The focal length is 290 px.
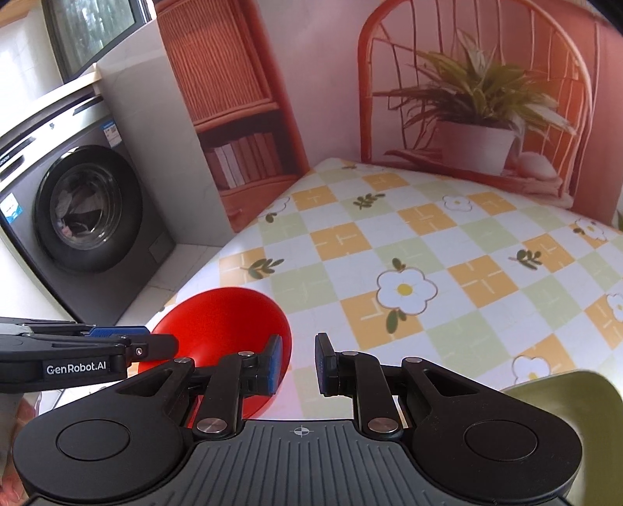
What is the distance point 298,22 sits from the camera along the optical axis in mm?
330

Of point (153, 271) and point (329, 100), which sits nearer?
point (329, 100)

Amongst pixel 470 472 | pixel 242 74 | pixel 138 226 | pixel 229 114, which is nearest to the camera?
pixel 470 472

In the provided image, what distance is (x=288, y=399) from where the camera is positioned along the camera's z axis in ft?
0.67

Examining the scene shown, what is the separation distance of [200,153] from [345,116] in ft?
2.20

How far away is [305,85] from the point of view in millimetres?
424

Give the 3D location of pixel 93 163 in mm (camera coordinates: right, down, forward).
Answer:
(-772, -409, 841)

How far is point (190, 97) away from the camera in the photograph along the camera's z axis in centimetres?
47.1

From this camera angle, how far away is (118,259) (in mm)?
1017

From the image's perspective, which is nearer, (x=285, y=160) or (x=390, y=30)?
(x=390, y=30)

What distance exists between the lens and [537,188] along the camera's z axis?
375mm

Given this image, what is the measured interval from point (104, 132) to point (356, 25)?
104.1 cm

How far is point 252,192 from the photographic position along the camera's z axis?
629 mm

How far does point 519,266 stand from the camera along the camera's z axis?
9.43 inches

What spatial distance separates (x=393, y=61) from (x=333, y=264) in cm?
33.3

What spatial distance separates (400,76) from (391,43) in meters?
0.06

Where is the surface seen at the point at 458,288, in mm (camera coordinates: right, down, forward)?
(149, 16, 241)

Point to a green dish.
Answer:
(565,393)

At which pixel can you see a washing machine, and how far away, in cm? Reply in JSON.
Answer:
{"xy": [86, 210], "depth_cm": 97.1}
